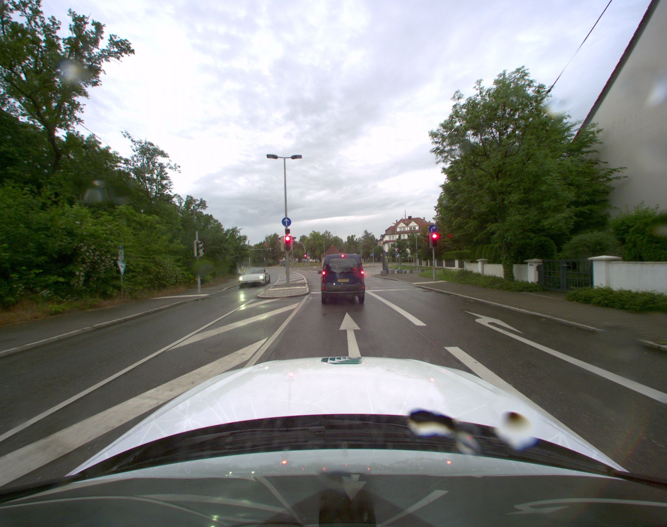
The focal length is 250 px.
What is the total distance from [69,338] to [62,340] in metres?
0.12

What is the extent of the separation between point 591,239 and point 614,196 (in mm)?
6562

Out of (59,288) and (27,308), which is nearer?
(27,308)

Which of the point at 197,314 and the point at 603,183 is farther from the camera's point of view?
the point at 603,183

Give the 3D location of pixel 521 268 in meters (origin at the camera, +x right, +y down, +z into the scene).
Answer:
(8.25, 0.28, 11.24)

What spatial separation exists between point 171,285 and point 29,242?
7656 millimetres

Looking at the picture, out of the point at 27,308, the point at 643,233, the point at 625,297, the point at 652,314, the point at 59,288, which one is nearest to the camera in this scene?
the point at 652,314

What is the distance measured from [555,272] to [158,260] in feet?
68.6

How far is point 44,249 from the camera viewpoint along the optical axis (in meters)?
9.74

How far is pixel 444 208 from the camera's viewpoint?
17.9 metres

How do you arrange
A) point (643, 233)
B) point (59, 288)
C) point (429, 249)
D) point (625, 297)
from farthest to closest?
1. point (429, 249)
2. point (59, 288)
3. point (643, 233)
4. point (625, 297)

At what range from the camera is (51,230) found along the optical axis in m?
9.56

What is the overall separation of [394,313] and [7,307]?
45.0 feet

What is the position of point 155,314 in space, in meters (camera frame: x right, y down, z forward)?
(-6.58, 1.86, 8.97)

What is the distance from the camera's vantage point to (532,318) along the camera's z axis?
644 centimetres

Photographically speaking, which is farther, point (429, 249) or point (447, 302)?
point (429, 249)

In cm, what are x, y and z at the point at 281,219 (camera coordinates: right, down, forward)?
(-353, -259, 1555)

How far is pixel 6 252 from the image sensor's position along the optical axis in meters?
8.67

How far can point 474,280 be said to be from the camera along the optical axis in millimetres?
13516

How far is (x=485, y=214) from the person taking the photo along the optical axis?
56.0ft

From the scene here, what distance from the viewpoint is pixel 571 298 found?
783 cm

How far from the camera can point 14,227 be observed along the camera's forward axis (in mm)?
8680

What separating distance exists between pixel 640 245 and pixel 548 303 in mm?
2750
